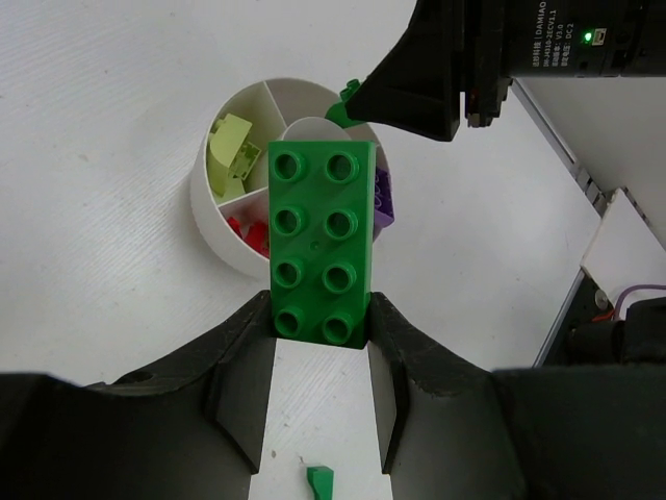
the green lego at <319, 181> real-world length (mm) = 62
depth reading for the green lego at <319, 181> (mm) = 123
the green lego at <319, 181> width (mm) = 32
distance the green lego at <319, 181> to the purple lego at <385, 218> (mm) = 177
